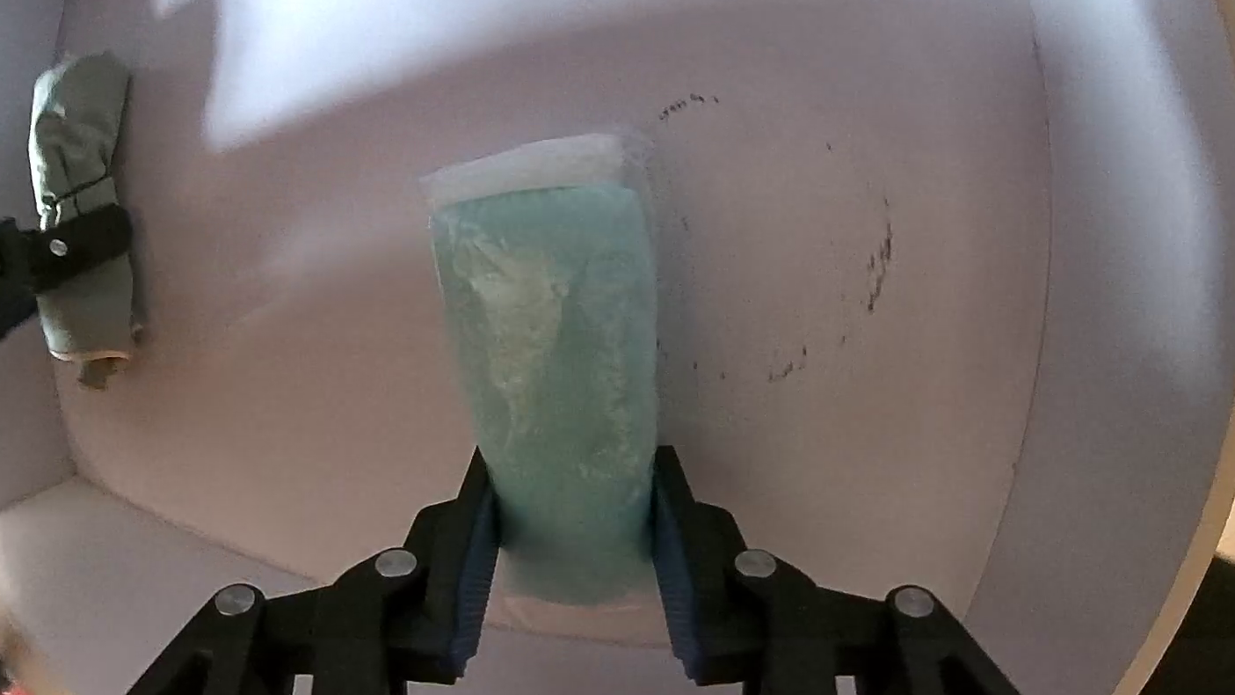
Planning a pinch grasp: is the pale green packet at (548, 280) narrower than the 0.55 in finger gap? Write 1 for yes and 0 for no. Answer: 0
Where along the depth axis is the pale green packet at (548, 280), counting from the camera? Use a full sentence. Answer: Along the camera's viewing axis, the pale green packet at (548, 280) is 3.4 in out.
